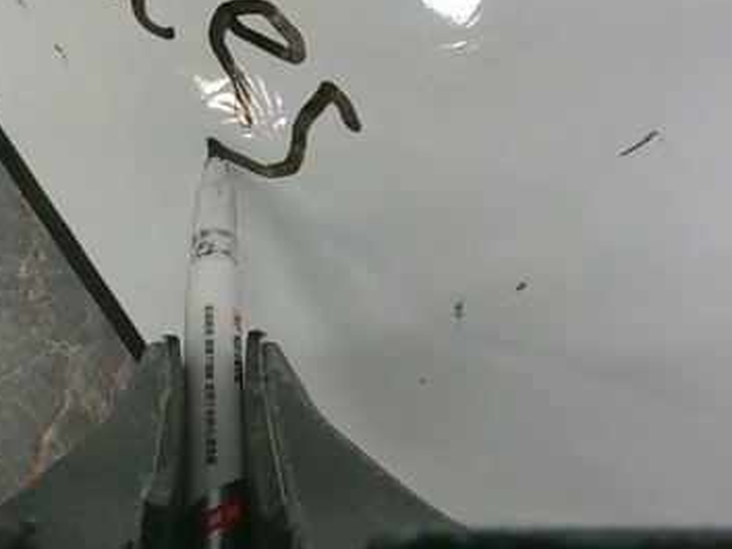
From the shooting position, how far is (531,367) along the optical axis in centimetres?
18.7

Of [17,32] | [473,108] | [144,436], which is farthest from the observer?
[17,32]

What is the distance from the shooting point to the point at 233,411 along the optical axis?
0.11 metres

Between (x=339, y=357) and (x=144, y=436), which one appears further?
(x=339, y=357)

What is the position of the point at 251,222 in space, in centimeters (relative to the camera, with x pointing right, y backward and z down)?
(-2.5, -19.1, -1.1)

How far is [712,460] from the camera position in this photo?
0.18m

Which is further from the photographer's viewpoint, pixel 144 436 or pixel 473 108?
pixel 473 108

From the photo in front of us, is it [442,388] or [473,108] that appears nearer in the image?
[473,108]

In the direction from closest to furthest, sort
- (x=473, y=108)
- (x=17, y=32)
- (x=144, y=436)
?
(x=144, y=436) < (x=473, y=108) < (x=17, y=32)

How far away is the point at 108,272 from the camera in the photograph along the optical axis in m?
0.21

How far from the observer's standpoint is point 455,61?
0.536ft

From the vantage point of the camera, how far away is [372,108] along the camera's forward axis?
17.2 centimetres

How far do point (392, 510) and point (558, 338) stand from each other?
0.356ft

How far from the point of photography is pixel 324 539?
0.230ft

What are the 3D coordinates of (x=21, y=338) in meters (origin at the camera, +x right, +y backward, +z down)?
(-0.093, -0.231, 0.017)

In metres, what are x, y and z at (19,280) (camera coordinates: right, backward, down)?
(-0.093, -0.229, 0.002)

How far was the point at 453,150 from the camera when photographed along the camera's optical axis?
17.1cm

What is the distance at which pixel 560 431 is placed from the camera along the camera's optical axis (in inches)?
7.56

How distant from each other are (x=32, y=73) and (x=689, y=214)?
136mm

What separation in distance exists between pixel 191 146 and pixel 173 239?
0.94 inches

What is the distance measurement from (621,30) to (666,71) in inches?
0.40

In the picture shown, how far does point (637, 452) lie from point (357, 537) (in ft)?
0.42

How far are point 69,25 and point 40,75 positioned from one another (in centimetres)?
1.5
